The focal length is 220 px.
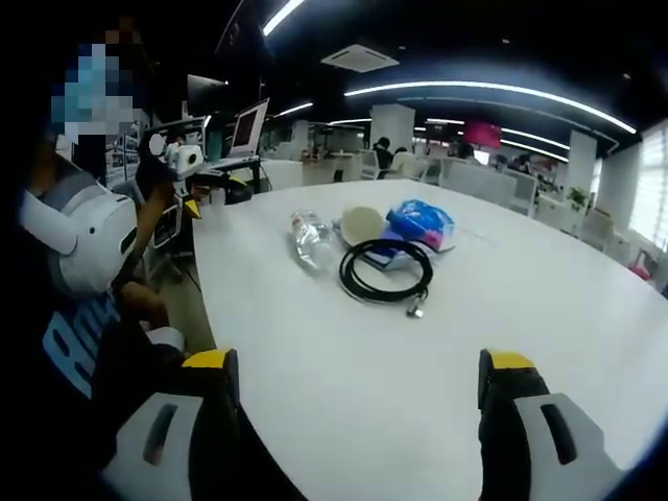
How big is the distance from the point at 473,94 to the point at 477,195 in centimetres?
394.9

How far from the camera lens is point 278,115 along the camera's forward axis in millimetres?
4419

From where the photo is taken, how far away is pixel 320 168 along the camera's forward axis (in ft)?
16.164

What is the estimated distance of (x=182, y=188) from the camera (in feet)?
1.127

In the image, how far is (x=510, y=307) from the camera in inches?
10.23

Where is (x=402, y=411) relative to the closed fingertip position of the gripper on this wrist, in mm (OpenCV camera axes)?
(28, 74, 17)

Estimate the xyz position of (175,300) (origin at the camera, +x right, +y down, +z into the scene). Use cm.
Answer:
(-135.6, 35.5, 125.9)

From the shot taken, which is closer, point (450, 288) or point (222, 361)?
point (222, 361)

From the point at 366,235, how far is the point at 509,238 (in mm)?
440

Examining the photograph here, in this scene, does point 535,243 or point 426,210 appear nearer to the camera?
point 426,210

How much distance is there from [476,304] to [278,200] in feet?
2.095

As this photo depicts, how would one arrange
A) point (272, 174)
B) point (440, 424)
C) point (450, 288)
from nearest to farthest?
point (440, 424), point (450, 288), point (272, 174)

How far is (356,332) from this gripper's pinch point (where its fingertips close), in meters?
0.103

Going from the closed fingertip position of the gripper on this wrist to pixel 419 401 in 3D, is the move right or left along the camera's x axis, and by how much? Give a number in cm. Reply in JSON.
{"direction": "right", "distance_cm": 4.4}

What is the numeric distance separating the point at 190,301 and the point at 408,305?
1.654 m

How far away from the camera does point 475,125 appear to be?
254.9 centimetres

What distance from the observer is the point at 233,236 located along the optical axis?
428 millimetres

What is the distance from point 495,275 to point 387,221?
243mm

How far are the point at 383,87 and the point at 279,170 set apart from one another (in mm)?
3483

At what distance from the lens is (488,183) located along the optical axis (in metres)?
1.094

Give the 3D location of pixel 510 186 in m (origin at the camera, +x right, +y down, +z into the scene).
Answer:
(0.903, -0.387, 1.001)

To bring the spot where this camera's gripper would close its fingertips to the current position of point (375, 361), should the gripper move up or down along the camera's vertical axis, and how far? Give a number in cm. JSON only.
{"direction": "down", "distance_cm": 4.8}

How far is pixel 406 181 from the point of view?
3.945 feet

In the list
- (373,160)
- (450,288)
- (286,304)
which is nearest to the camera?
(286,304)

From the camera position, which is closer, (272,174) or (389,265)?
(389,265)

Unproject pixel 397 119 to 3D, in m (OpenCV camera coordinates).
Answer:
(1.074, -3.328, 4.719)

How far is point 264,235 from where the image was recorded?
1.436 feet
